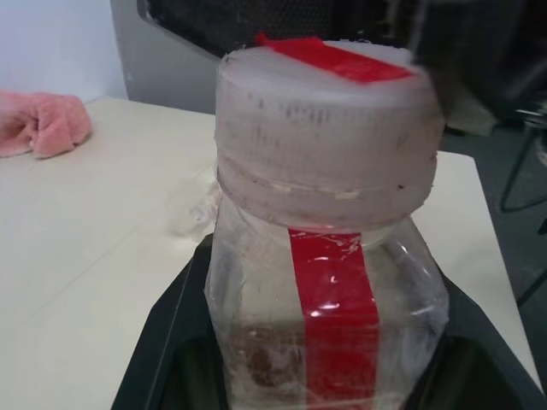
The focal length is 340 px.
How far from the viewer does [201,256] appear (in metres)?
0.073

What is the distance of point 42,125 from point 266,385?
592 millimetres

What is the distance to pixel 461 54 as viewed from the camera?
6.2 cm

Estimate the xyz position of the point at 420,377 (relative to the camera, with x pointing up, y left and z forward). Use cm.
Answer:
(-3.2, -2.7, 6.2)

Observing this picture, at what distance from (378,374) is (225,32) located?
0.073 metres

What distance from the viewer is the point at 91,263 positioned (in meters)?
0.339

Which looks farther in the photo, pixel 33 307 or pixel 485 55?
pixel 33 307

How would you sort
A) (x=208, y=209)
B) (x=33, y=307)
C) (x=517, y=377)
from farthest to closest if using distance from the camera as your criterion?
1. (x=208, y=209)
2. (x=33, y=307)
3. (x=517, y=377)

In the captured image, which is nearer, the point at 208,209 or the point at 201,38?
the point at 201,38

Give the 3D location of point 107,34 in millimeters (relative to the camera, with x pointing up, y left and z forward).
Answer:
(395, 381, 767)

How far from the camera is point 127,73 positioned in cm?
82.9

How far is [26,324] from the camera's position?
28.0cm

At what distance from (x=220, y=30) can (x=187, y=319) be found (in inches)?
2.27

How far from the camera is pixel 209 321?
0.199 ft

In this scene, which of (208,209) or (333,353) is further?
(208,209)

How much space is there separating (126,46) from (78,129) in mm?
337

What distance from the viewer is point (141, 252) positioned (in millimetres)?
355

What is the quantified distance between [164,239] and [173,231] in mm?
15

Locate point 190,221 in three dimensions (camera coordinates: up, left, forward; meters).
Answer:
(-0.018, 0.097, 0.395)

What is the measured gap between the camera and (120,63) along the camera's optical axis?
2.685ft

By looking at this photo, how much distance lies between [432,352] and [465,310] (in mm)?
10

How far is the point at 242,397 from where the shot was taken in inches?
2.49

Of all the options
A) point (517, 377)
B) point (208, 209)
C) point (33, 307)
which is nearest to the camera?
point (517, 377)
